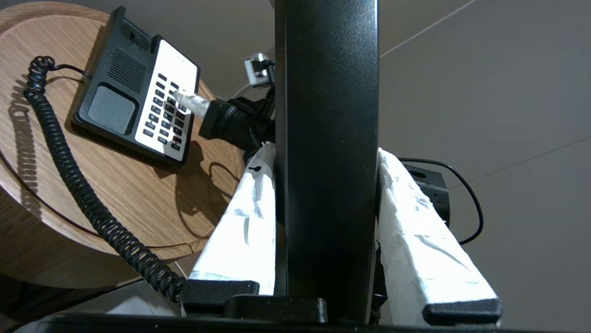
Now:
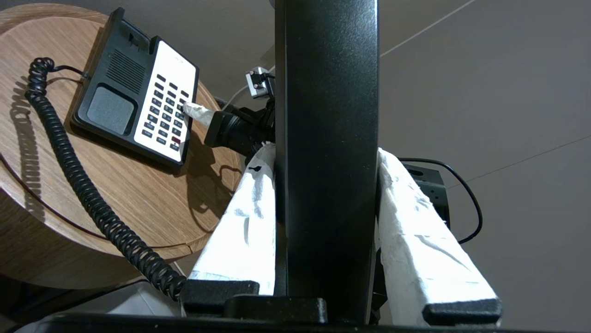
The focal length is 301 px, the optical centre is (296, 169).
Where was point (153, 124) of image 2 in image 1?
[155, 123]
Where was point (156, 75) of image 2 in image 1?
[157, 74]
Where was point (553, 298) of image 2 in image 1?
[554, 298]
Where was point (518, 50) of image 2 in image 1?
[520, 50]
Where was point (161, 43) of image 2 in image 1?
[163, 42]
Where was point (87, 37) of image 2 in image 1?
[88, 36]
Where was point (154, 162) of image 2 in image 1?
[155, 161]
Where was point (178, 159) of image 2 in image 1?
[179, 158]
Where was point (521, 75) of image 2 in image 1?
[523, 75]
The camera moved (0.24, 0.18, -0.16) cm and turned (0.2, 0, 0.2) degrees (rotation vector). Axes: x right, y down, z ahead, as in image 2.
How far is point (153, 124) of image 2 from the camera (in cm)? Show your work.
Same point in image 1: (155, 123)
Lens distortion: small
Corrected for the turn = (155, 123) rotated by (-0.2, 0, -0.2) degrees = (155, 125)
Parallax in x = 155 - 153 = 2 px, too small to triangulate
Estimated depth ≈ 44.0 cm
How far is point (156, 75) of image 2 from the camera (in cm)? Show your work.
Same point in image 1: (157, 74)
Lens distortion: small
Corrected for the turn = (157, 74) rotated by (-0.2, 0, -0.2) degrees = (157, 76)
Parallax in x = 157 - 156 = 1 px, too small to triangulate
Estimated depth ≈ 47.1 cm
